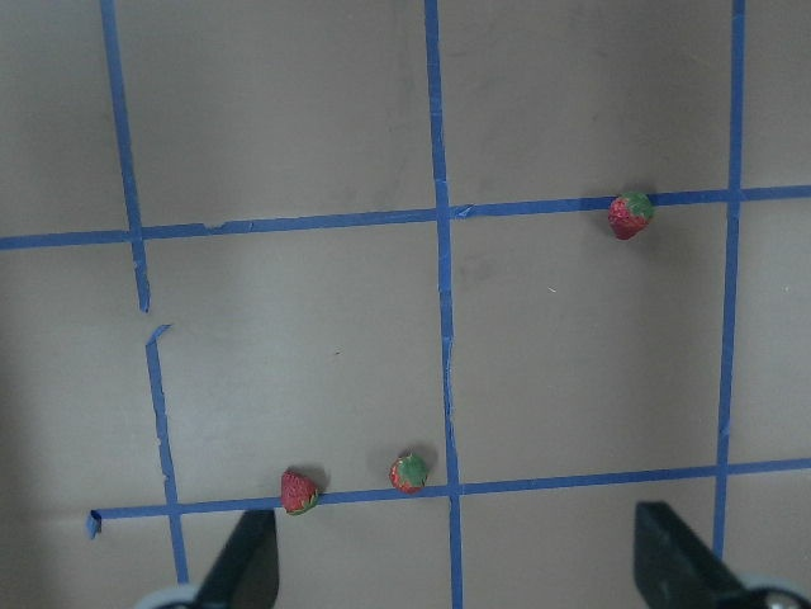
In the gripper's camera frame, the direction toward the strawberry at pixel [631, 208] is up.
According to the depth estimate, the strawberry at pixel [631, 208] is 0.44 m from the camera.
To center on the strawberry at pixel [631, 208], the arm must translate right.
